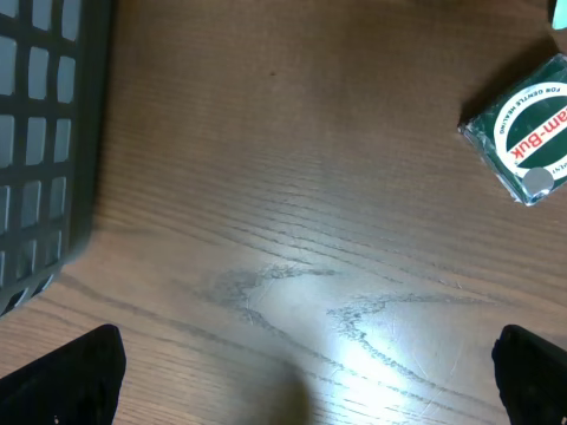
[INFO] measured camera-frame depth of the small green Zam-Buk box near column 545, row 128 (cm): 20.9
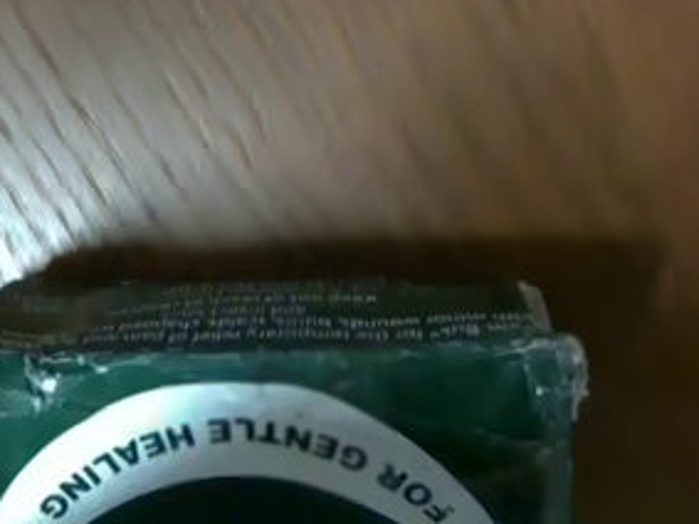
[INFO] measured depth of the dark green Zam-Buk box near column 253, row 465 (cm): 6.5
